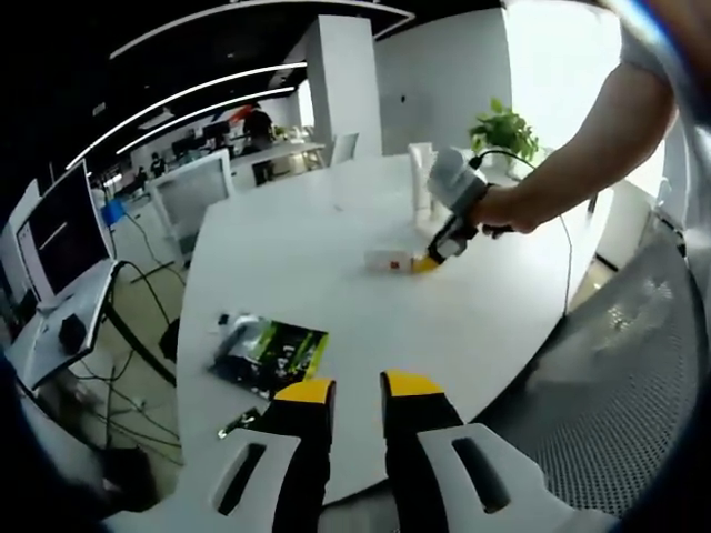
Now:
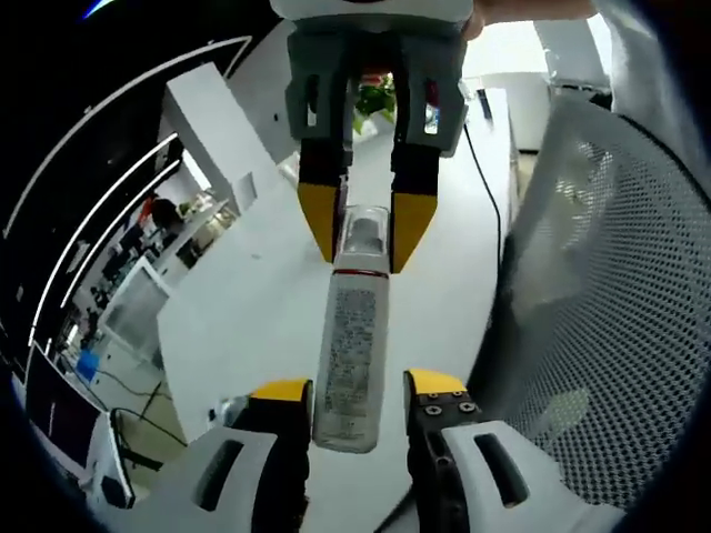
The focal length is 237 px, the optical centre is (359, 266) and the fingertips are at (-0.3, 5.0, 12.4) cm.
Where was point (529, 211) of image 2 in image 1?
[584, 311]
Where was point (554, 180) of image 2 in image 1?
[612, 302]
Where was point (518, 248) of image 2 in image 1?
[564, 332]
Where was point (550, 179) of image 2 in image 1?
[609, 300]
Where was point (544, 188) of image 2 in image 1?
[601, 304]
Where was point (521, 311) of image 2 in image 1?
[538, 381]
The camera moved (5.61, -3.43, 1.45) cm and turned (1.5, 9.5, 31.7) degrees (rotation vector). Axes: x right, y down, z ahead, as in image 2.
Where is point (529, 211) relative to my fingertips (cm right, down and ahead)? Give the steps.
In image 1: (584, 311)
Lens distortion: too large to triangulate
Depth by eye ≈ 23.2 cm
Right of the camera ≈ 21.0 cm
Down from the camera ≈ -6.8 cm
From the fingertips = (right, down, depth) - fingertips = (21.0, -6.8, 23.2) - (-0.3, 5.0, 12.4) = (21.3, -11.8, 10.8) cm
Between the fingers? no
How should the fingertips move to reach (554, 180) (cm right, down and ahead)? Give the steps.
In image 1: (612, 302)
Lens distortion: too large to triangulate
Depth by eye ≈ 17.6 cm
Right of the camera ≈ 21.0 cm
Down from the camera ≈ -9.2 cm
From the fingertips = (right, down, depth) - fingertips = (21.0, -9.2, 17.6) - (-0.3, 5.0, 12.4) = (21.3, -14.2, 5.2) cm
Between the fingers? no
